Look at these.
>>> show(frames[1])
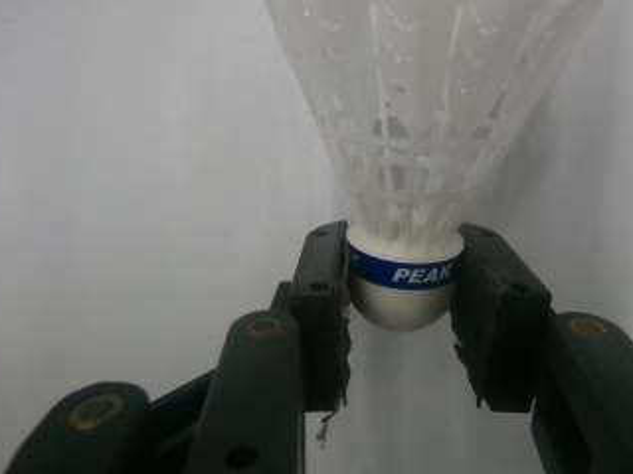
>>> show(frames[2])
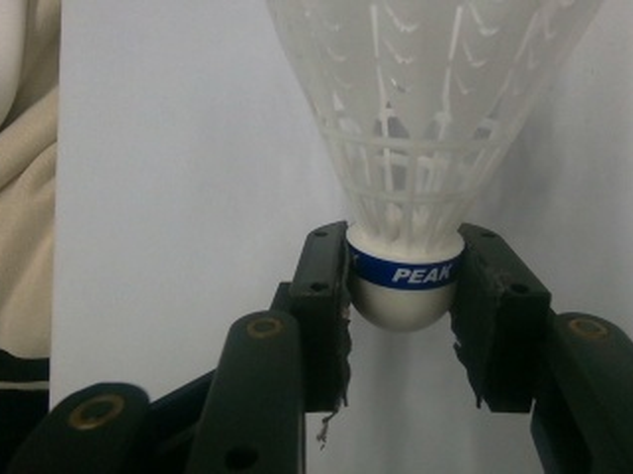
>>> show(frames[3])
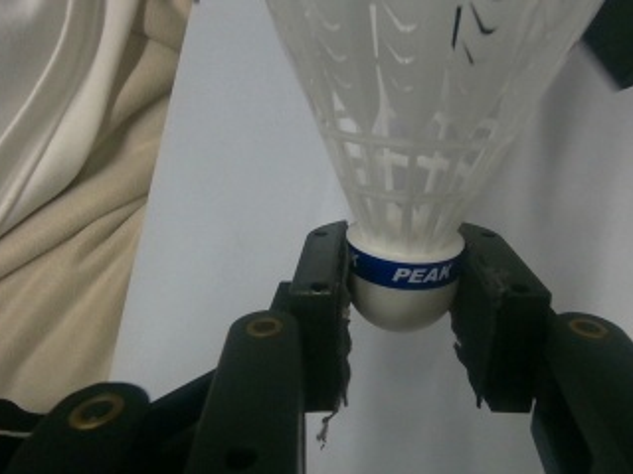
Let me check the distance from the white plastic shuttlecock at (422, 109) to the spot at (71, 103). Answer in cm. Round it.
19
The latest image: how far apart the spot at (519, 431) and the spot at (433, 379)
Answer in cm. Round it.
4
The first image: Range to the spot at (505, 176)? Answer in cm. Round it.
13
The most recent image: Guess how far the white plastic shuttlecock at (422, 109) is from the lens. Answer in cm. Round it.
6
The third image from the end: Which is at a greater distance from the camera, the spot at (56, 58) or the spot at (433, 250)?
spot at (56, 58)
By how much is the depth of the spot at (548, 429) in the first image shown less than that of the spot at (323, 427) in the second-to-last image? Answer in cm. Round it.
7
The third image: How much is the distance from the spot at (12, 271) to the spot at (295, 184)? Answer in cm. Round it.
15
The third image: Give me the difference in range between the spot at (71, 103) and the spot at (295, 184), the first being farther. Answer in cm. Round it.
4
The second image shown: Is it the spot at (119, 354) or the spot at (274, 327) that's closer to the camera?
spot at (274, 327)
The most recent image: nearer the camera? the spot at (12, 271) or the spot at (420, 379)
spot at (420, 379)
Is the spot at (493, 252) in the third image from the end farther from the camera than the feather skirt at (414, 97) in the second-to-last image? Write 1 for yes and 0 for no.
1
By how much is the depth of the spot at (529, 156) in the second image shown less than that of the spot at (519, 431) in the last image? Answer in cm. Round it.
3
